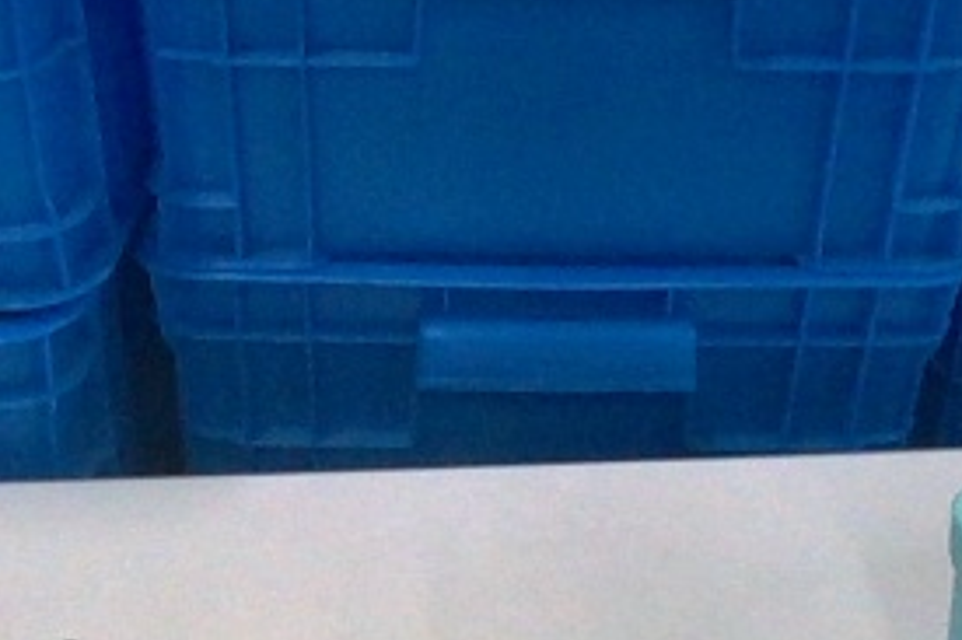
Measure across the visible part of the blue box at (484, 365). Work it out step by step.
True size ≈ 28.9 cm
Opposite edges: (179, 363), (920, 370)
Apparent size = √((920 - 179)² + (370 - 363)²) = 741 px
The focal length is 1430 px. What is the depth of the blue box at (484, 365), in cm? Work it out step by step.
Depth = focal length × true size / apparent size = 1430 × 28.9 / 741 = 55.8 cm
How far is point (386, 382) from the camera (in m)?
0.55
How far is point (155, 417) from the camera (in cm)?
58.9
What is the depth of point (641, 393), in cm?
55.2
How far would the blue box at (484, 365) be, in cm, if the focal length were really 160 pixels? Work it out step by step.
Depth = focal length × true size / apparent size = 160 × 28.9 / 741 = 6.2 cm
